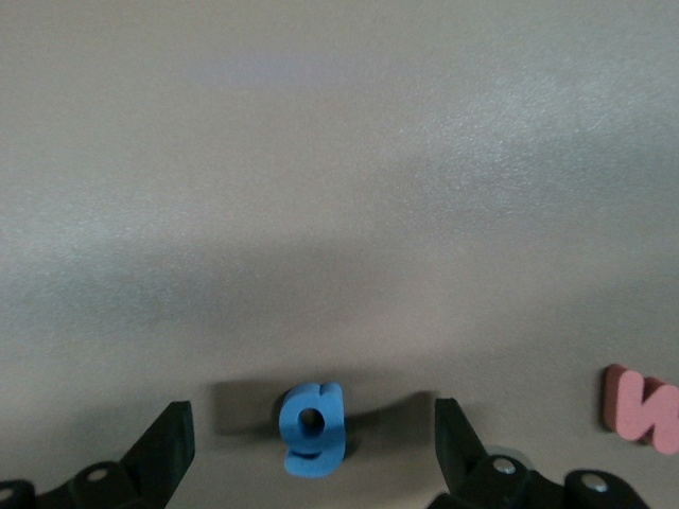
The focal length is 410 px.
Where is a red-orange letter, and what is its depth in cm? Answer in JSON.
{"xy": [641, 409], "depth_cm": 14.7}
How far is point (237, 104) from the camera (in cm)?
14.5
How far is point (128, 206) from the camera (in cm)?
15.0
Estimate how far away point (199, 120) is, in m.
0.146
